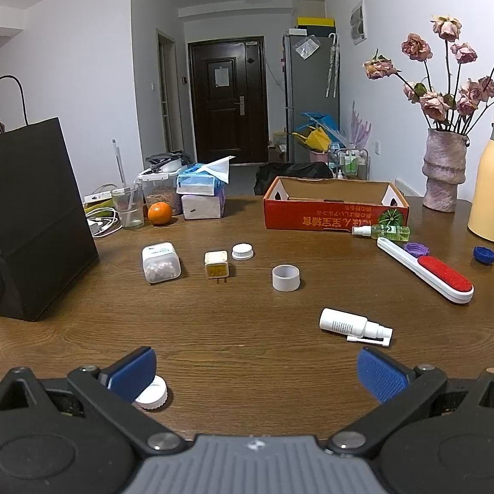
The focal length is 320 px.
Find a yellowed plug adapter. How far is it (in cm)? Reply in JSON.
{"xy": [216, 264], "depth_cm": 53.6}
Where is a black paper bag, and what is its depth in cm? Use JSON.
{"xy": [27, 209], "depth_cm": 43.6}
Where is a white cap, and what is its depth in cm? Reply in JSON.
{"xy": [242, 251], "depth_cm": 60.2}
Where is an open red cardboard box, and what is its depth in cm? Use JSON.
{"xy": [336, 209], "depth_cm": 67.2}
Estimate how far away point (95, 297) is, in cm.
51.5
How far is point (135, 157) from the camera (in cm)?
277.4
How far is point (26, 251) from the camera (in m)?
0.438
